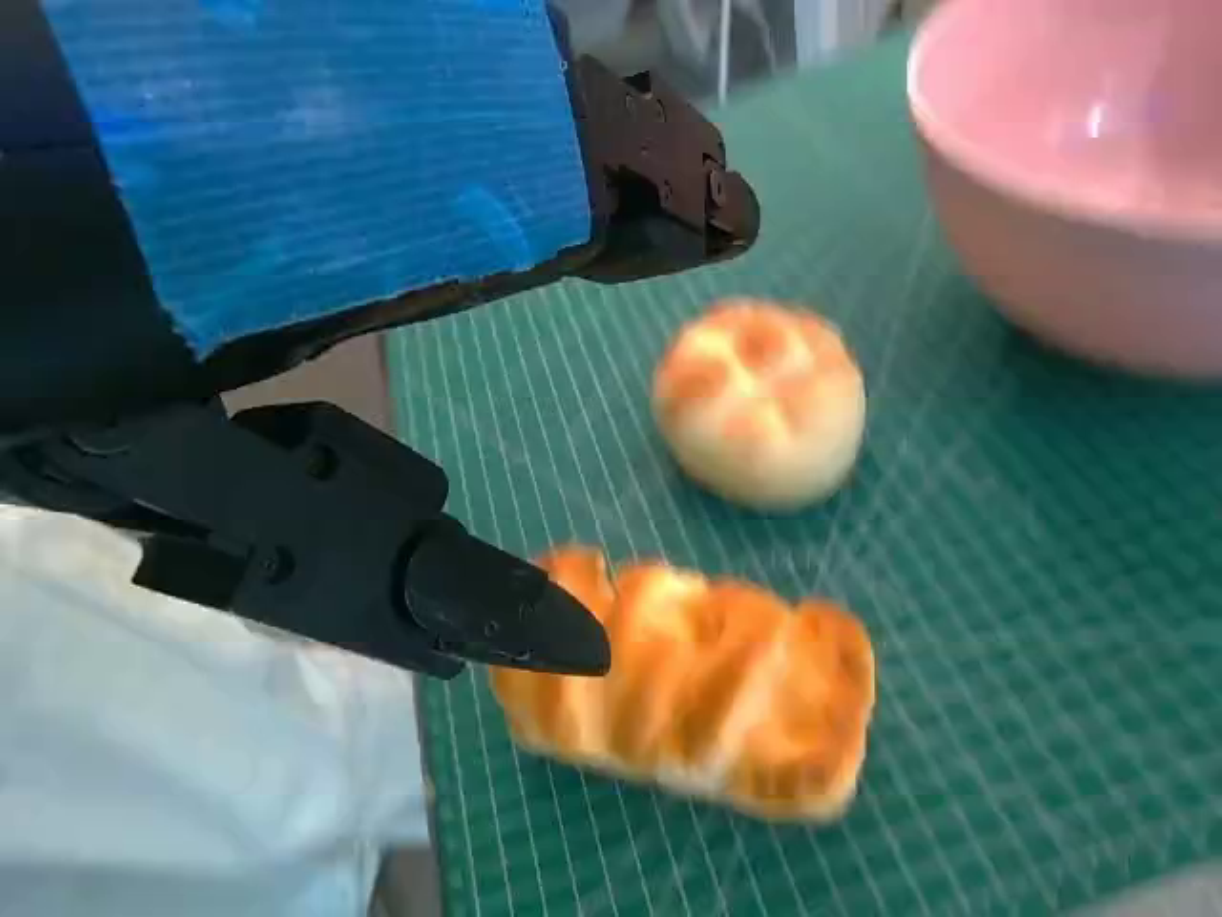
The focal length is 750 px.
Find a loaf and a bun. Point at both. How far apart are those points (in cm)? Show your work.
Loaf: pixel (697, 679), depth ≈ 18.6 cm
Bun: pixel (758, 402), depth ≈ 25.0 cm
Offset across the image ≈ 7.9 cm
Depth offset = 25.0 - 18.6 = 6.4 cm
Distance = sqrt(offset across the image^2 + depth offset^2) = sqrt(7.9^2 + 6.4^2) = 10.2 cm
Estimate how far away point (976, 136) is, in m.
0.282
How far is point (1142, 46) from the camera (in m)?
0.295
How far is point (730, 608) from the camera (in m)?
0.196
